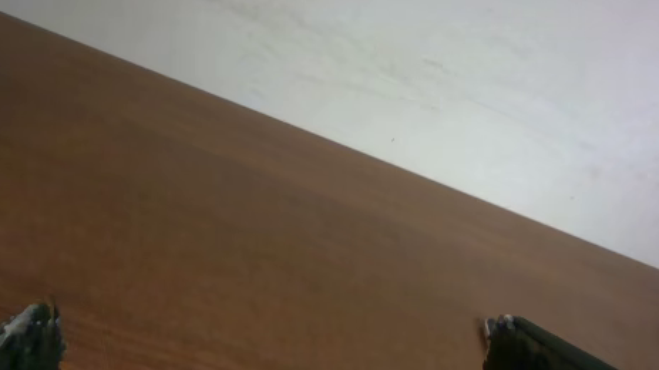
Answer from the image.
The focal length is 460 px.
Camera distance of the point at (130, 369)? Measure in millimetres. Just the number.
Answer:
253
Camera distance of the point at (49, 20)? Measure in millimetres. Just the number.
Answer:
556
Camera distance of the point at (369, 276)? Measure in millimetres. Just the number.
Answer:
420
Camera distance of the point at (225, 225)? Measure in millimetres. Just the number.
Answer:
393
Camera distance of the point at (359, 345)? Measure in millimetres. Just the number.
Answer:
345
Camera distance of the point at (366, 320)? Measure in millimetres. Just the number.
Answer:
370
